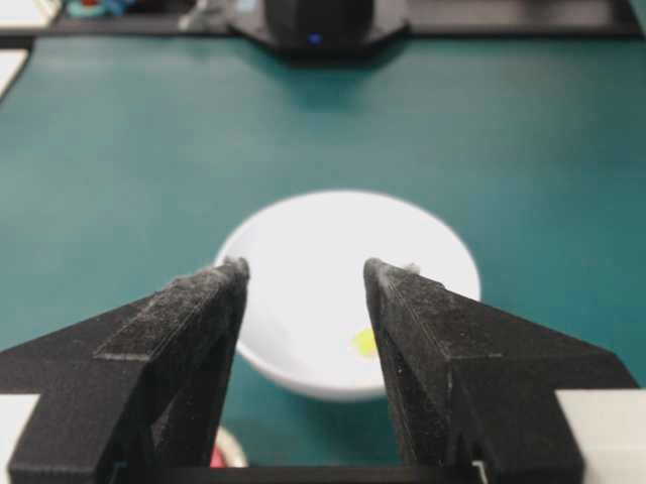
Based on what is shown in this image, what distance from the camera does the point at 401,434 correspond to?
12.5 cm

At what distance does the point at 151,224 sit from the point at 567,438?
0.466 meters

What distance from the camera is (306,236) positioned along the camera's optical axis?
446 mm

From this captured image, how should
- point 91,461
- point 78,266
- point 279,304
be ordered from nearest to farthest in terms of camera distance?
1. point 91,461
2. point 279,304
3. point 78,266

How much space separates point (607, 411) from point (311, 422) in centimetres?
32.3

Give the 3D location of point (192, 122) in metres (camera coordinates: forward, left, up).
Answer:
(0.616, 0.119, 0.121)

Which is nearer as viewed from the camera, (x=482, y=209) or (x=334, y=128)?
(x=482, y=209)

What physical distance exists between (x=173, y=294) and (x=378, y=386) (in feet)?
0.714

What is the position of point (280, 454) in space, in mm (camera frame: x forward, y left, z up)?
(373, 22, -115)

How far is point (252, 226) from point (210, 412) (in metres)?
0.302

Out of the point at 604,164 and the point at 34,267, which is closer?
the point at 34,267

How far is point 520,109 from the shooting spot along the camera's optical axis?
2.100 feet

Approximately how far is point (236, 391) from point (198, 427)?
29.0cm

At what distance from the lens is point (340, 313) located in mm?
435

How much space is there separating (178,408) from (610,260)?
44.3cm

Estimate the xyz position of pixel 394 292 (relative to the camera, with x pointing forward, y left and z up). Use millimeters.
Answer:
(123, -14, -8)

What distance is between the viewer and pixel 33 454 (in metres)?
0.077

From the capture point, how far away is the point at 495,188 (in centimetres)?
55.1

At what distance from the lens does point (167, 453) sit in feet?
0.379

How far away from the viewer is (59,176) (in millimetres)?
553

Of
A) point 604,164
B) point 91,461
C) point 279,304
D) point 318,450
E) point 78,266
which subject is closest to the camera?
point 91,461

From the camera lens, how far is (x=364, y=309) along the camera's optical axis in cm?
43.5
